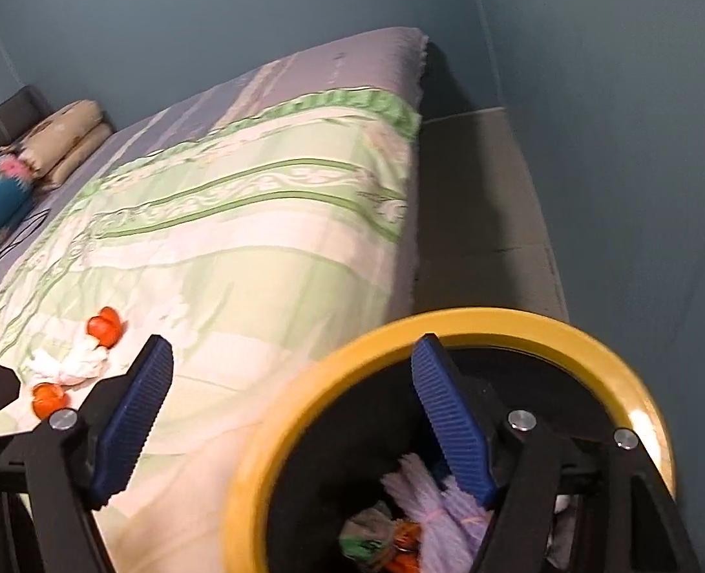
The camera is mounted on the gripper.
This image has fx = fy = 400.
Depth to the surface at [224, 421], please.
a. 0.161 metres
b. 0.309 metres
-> b
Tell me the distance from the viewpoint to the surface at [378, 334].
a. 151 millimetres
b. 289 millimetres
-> b
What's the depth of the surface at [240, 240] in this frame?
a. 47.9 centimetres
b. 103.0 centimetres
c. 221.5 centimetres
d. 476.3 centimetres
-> a
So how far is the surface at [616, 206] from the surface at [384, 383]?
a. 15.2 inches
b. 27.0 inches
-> a
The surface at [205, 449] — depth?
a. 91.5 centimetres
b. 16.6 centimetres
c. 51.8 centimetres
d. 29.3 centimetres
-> d
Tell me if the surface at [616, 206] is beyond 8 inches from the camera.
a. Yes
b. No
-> a
